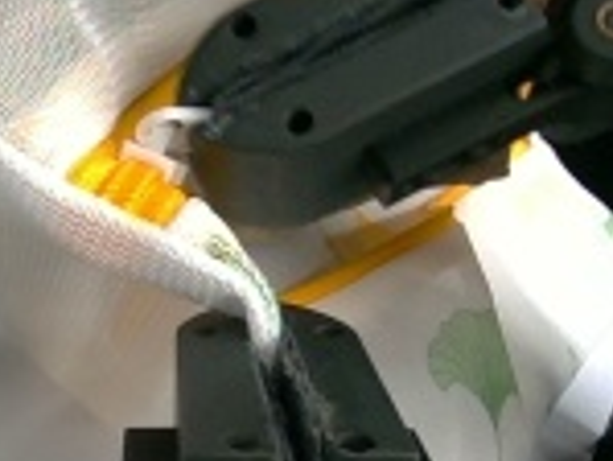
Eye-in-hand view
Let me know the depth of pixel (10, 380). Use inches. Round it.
6 in

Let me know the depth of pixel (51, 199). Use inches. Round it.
4 in

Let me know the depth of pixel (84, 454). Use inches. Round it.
6 in

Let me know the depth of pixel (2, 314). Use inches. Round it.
6 in

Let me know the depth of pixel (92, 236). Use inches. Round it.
4 in

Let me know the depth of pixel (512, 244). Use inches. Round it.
14 in

